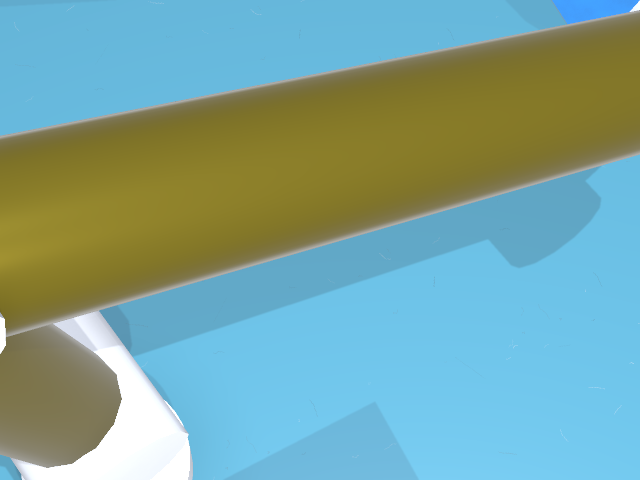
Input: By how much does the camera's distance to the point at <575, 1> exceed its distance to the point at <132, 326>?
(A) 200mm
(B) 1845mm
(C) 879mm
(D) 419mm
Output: C
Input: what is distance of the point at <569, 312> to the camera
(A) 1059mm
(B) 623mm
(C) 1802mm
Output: B
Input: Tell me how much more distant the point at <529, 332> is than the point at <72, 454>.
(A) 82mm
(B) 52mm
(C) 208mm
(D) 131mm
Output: C
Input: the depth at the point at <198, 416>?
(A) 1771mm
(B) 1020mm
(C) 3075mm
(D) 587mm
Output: D
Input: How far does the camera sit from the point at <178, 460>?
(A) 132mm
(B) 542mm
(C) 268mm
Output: B
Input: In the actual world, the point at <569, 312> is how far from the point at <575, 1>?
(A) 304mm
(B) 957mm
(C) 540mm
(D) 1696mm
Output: B
